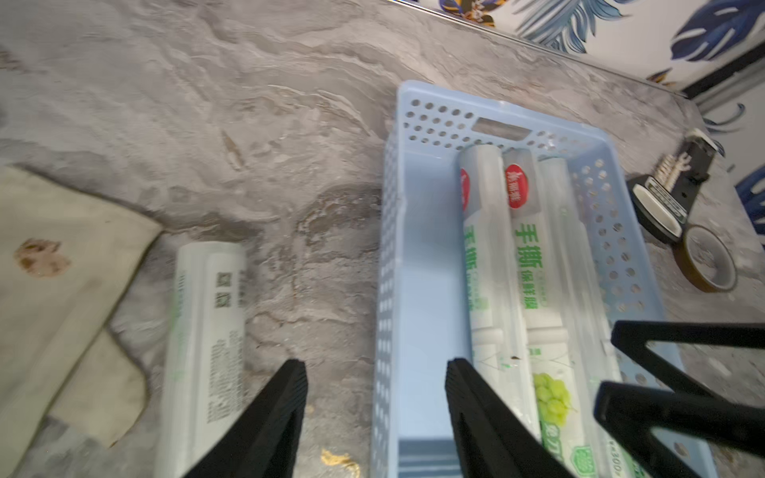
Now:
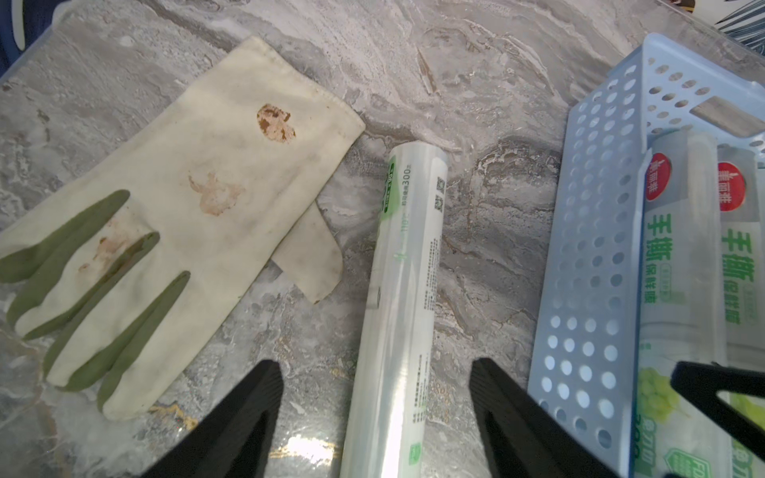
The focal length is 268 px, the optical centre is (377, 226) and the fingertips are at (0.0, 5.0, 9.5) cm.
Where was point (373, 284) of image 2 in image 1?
[160, 410]
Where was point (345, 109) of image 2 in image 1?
[130, 217]
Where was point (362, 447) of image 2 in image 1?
out of view
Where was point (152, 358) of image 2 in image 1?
out of view
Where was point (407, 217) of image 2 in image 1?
[183, 328]
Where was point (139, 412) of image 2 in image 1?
out of view
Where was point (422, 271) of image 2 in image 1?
[203, 382]
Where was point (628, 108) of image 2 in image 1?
[396, 148]
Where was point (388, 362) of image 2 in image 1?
out of view
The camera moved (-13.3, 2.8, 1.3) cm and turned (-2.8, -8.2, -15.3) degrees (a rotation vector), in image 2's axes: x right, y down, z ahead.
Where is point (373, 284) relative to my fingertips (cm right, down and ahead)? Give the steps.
In image 1: (160, 410)
Lens distortion: small
Without the rotation = (160, 410) rotated by (2.8, 8.2, 15.3) degrees = (189, 324)
Disparity in x = 189 - 373 = -184 px
Pixels from centre = 189 - 377 = -188 px
Depth = (focal length · move right - pixels from centre · move ahead) / disparity = (268 · (-13.3) - (-188) · 1.3) / (-184) = (-3564.4 - (-244.4)) / (-184) = -3320 / (-184) = 18.0 cm
Right of the camera ≈ -0.3 cm
Down from the camera ≈ 3.7 cm
From the fingertips = (right, down, depth) - fingertips = (-0.3, 3.7, 18.0) - (0.0, 5.0, 9.5) = (-0.3, -1.3, 8.5) cm
Between the fingers? no
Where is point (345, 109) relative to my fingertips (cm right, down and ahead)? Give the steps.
In image 1: (130, 217)
Lens distortion: small
Without the rotation = (130, 217) rotated by (2.8, 8.2, 15.3) degrees = (202, 152)
Disparity in x = 202 - 345 = -143 px
Pixels from centre = 202 - 377 = -175 px
Depth = (focal length · move right - pixels from centre · move ahead) / disparity = (268 · (-13.3) - (-175) · 1.3) / (-143) = (-3564.4 - (-227.5)) / (-143) = -3336.9 / (-143) = 23.3 cm
Right of the camera ≈ -2.8 cm
Down from the camera ≈ -9.5 cm
From the fingertips = (right, down, depth) - fingertips = (-2.8, -9.5, 23.3) - (0.0, 5.0, 9.5) = (-2.8, -14.5, 13.8) cm
Between the fingers? no
